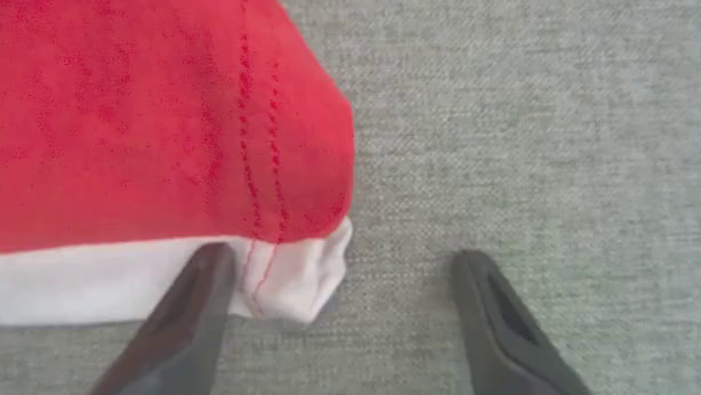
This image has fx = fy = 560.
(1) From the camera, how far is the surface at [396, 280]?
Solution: About 9.7 cm
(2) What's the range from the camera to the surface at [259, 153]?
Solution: About 9.7 cm
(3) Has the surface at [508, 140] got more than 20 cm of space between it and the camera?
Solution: No
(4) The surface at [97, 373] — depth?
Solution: About 9.3 cm
